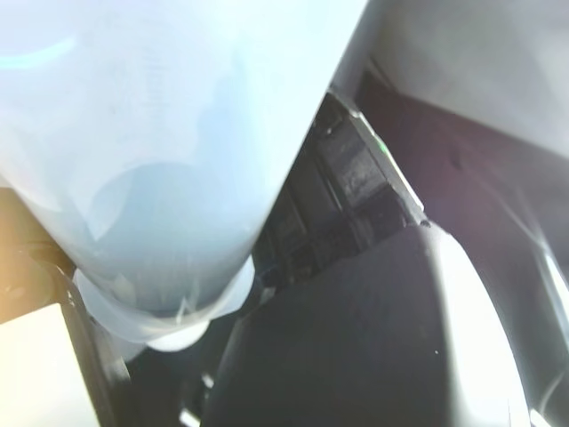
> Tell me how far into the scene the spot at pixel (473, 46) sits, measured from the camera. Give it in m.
Its depth is about 0.35 metres.
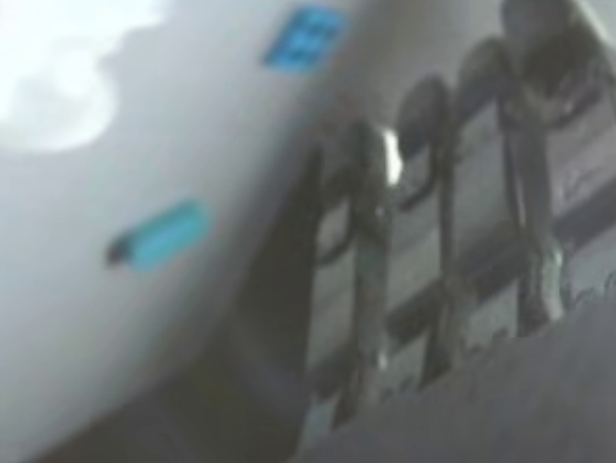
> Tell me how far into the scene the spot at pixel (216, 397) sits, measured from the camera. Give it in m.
Its depth is about 0.84 metres.
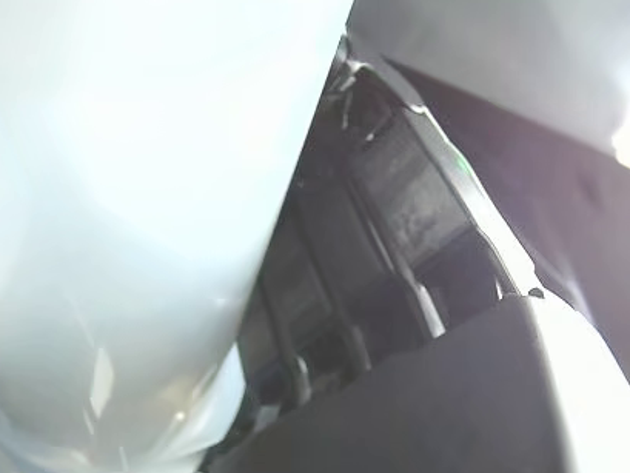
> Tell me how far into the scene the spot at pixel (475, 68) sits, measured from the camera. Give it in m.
Its depth is about 0.45 metres.
